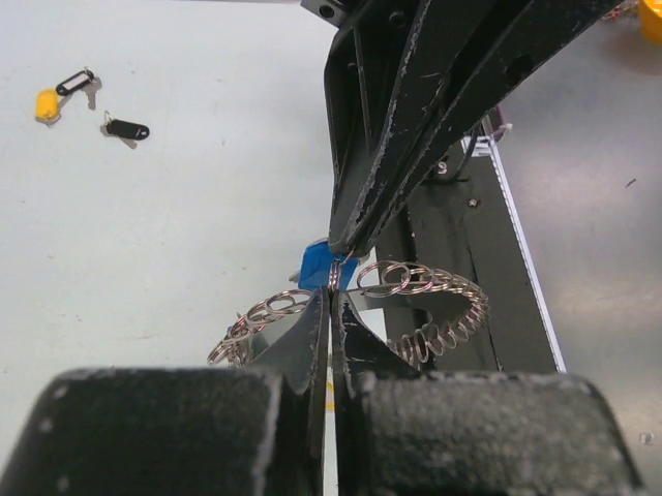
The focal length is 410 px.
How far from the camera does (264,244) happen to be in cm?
42.5

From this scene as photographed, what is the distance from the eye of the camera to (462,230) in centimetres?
44.8

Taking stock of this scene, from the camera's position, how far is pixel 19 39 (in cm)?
52.7

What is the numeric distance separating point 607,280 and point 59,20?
2.527 feet

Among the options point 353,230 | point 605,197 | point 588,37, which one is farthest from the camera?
point 588,37

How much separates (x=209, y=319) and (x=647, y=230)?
503 millimetres

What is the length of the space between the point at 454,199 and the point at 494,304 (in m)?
0.128

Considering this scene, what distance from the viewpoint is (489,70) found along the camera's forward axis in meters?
0.121

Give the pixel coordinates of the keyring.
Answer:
(475, 301)

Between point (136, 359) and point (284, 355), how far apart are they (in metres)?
0.333

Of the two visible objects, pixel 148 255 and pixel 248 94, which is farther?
pixel 248 94

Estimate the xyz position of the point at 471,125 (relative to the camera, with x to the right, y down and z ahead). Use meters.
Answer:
(0.045, -0.041, 0.132)

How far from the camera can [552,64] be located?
0.592m

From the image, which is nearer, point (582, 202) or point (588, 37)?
point (582, 202)

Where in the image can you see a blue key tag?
(312, 265)

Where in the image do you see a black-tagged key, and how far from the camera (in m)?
[127,128], 0.474 m

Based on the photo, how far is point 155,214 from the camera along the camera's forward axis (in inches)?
16.94

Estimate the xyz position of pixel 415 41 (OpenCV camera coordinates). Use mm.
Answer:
(24, -62, 118)

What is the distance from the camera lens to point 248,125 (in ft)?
1.625

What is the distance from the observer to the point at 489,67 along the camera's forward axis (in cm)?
12.0

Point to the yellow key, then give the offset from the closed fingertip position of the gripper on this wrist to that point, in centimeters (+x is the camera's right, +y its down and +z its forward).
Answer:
(48, 103), offset (-33.9, -19.3, 32.6)
